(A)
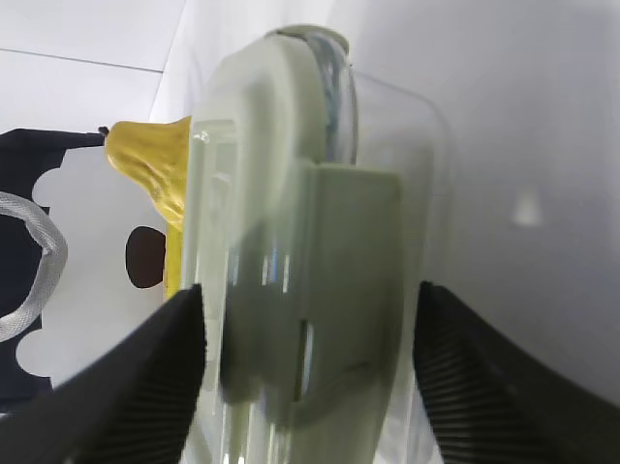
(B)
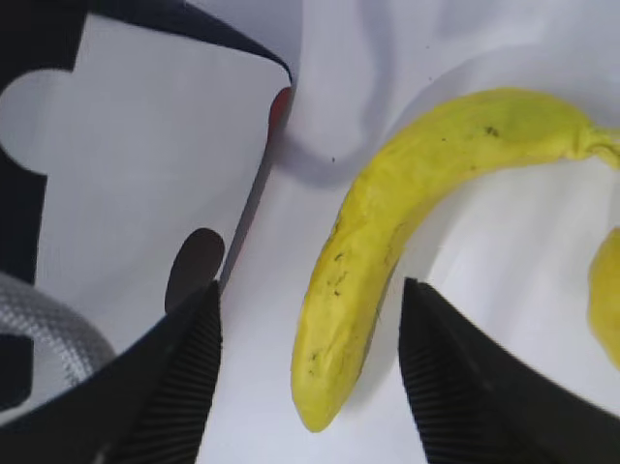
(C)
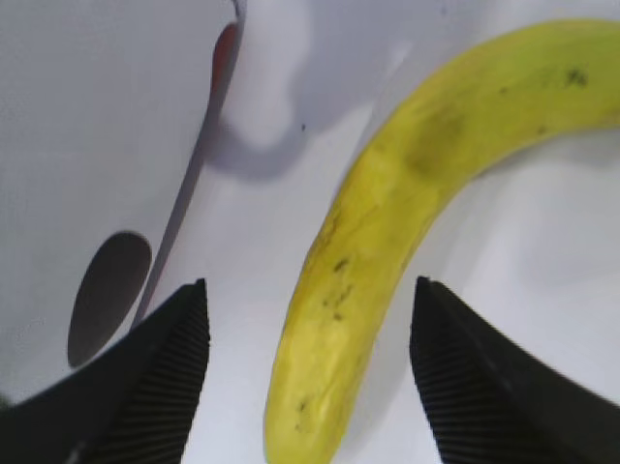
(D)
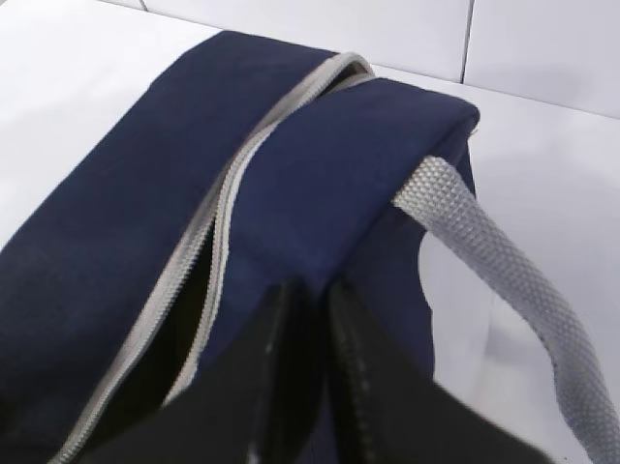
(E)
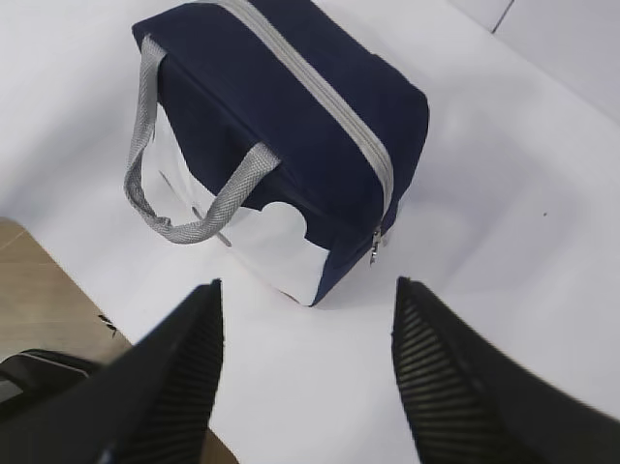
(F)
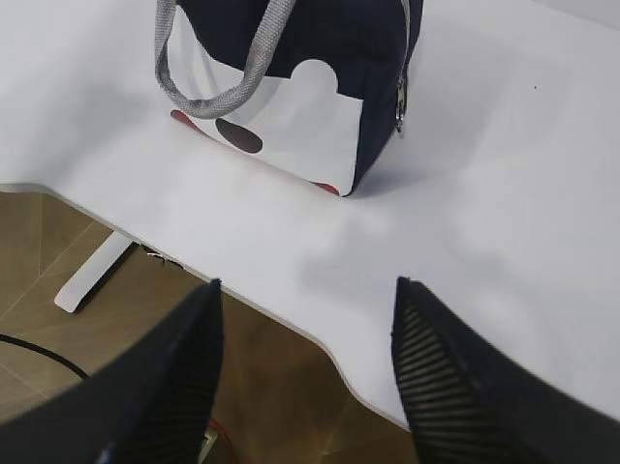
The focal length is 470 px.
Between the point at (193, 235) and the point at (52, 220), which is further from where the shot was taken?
The point at (52, 220)

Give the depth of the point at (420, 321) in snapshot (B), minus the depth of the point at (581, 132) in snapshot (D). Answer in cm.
-30.3 centimeters

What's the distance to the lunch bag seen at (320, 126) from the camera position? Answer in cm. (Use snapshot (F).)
41.7 centimeters

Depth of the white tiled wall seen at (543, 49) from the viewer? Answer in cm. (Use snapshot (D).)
38.5 centimeters

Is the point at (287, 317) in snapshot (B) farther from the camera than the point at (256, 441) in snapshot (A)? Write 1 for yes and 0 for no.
1

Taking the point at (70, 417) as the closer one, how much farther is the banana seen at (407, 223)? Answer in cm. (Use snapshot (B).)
13.7 centimeters

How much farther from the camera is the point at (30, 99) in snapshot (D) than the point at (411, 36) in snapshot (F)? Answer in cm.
16.4 centimeters

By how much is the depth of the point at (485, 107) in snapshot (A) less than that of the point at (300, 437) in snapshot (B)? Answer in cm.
15.3 centimeters

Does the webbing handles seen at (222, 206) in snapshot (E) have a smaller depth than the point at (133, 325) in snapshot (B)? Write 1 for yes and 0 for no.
0

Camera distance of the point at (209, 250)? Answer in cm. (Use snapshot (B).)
25.8 centimeters

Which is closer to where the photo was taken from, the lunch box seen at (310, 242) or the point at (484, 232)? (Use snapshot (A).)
The lunch box seen at (310, 242)

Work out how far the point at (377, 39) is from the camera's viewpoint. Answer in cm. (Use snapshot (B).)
24.3 centimeters

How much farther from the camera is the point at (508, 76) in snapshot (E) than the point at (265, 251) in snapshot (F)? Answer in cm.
17.5 centimeters

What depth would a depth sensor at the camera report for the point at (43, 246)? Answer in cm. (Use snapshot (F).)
138.0 centimeters

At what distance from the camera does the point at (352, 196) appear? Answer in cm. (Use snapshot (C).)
14.5 centimeters

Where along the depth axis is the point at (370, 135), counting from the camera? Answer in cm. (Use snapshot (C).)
17.9 centimeters

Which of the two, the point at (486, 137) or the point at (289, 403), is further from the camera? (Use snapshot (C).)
The point at (289, 403)

